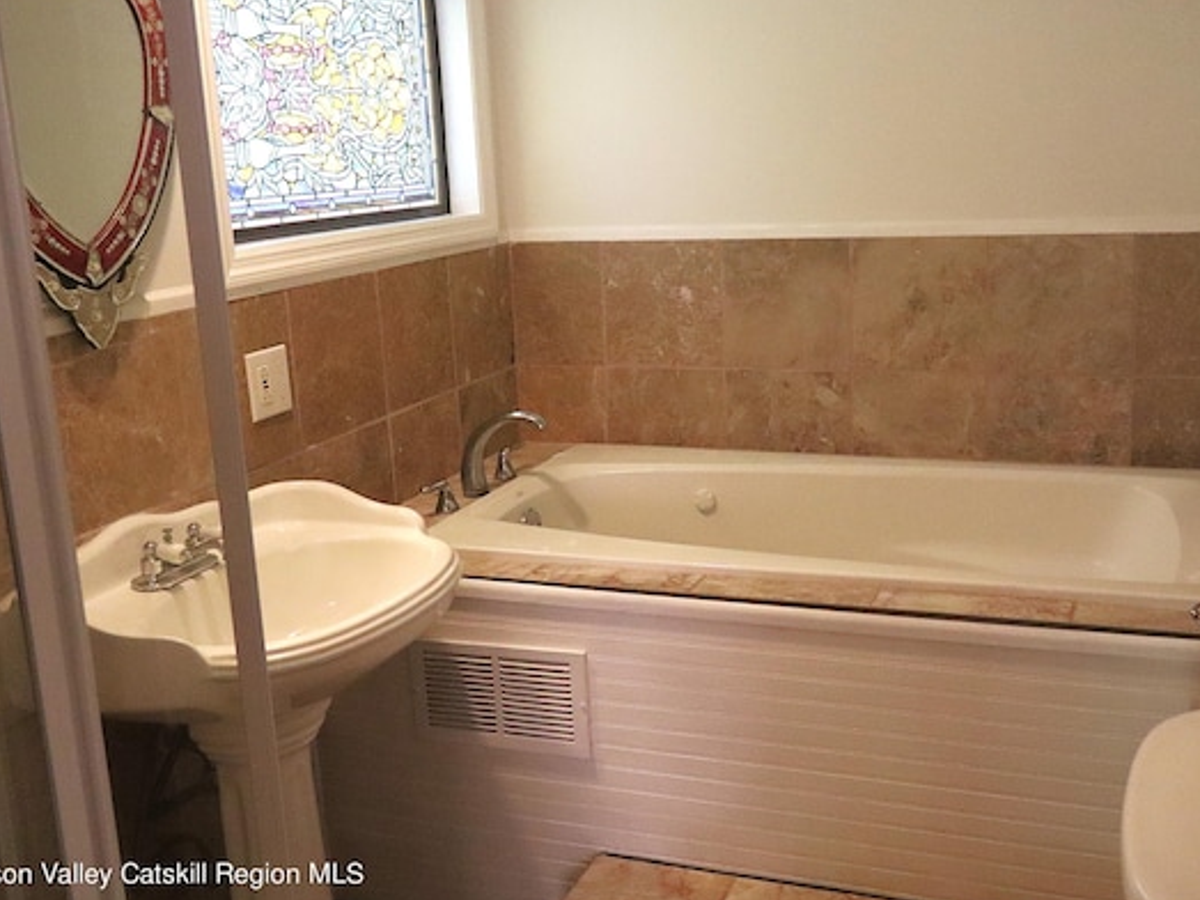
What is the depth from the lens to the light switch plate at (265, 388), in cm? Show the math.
Opposite edges: (264, 348), (273, 417)
Actual size across the view ≈ 12.9 cm
Size in the image = √((273 - 264)² + (417 - 348)²) = 70 px
Focal length ≈ 1310 px
Distance from the camera = focal length · actual size / size in the image = 1310 · 12.9 / 70 = 241.4 cm
